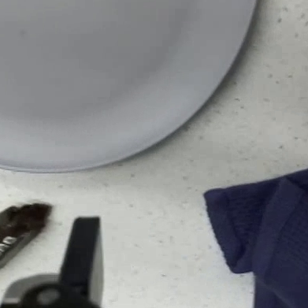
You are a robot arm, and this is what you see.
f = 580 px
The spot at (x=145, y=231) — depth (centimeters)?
The spot at (x=145, y=231) sits about 41.5 centimeters away.

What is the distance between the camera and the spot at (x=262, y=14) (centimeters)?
34.2 centimeters.

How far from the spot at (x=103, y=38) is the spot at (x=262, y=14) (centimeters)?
approx 9.5 centimeters

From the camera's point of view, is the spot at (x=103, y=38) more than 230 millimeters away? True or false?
True

